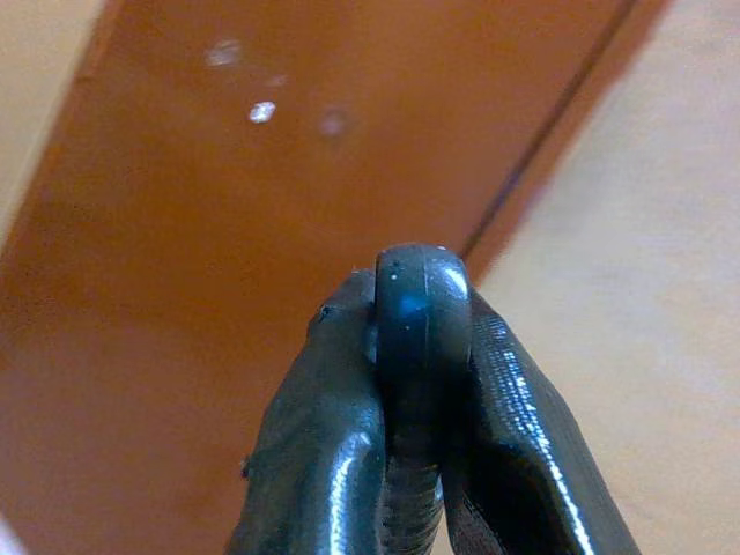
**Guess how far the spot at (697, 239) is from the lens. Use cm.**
The spot at (697, 239) sits about 48.7 centimeters away.

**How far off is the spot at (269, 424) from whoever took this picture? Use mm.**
It's 60 millimeters away.

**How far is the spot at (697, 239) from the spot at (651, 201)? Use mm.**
roughly 61 millimeters

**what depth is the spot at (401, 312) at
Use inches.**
Its depth is about 2.6 inches.

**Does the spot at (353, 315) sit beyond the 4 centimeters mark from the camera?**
yes

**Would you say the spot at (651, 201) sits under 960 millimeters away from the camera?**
yes

